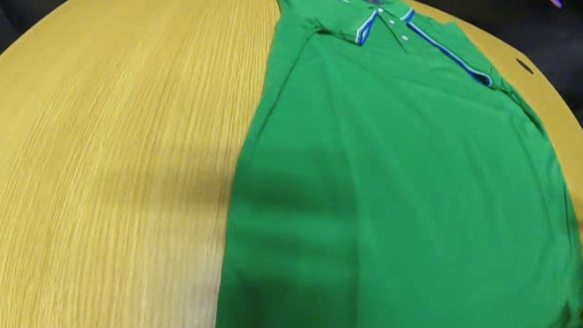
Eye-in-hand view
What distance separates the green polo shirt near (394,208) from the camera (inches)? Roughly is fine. 7
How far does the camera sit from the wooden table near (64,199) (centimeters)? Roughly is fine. 15
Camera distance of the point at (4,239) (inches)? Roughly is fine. 5
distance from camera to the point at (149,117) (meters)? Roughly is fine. 0.20
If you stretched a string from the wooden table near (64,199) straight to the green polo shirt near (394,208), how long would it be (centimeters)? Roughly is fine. 22
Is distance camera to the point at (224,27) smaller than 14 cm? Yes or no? No.
